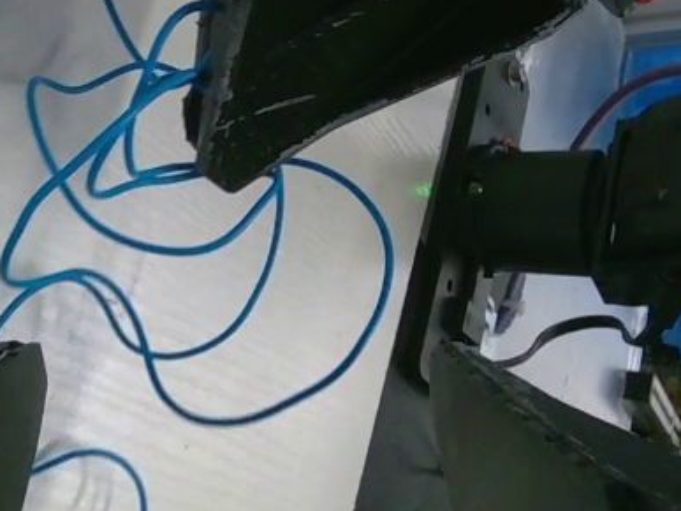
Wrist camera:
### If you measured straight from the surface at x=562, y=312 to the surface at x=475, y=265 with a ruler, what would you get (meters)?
Approx. 0.215 m

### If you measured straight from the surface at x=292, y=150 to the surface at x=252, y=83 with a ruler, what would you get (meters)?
Approx. 0.022 m

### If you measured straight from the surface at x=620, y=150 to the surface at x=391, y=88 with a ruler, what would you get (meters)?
Approx. 0.224 m

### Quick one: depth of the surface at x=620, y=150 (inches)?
Approx. 14.2 in

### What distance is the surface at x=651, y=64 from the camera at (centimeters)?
Approx. 73.2 cm

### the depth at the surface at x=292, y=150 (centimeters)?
Approx. 17.1 cm

